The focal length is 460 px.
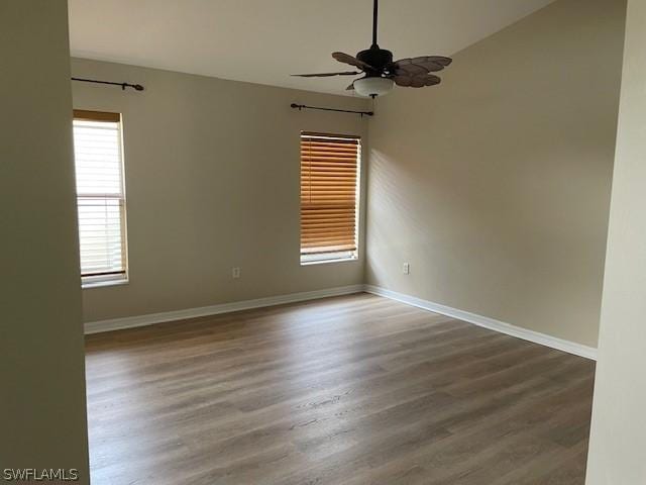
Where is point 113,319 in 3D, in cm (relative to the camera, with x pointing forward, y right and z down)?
(436, -197, 73)

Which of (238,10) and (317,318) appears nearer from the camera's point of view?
(238,10)

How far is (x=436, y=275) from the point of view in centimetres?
505

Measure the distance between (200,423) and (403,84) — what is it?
2.42 meters

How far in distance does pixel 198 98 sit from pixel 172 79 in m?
0.29

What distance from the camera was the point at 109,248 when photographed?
14.2ft

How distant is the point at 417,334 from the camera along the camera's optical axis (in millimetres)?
4305

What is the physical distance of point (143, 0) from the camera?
3.26m

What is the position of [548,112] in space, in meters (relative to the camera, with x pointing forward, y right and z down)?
(3.92, 1.90, -1.09)

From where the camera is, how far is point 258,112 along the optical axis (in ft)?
16.3

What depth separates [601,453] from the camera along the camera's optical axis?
169 cm

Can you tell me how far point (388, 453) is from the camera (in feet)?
7.84

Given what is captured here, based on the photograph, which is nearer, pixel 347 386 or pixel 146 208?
pixel 347 386

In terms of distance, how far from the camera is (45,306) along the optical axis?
1.26m

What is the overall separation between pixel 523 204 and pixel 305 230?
243cm

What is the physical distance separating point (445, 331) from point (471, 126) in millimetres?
2006

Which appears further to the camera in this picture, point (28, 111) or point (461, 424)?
point (461, 424)

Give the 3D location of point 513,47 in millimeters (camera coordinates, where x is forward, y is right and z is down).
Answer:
(4156, 1703, -1739)

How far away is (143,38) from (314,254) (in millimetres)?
2924

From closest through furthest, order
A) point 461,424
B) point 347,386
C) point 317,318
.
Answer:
point 461,424 < point 347,386 < point 317,318

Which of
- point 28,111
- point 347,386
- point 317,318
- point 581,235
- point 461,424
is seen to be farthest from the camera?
point 317,318

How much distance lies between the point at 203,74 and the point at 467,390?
3.70m

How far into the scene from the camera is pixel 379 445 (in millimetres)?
2461
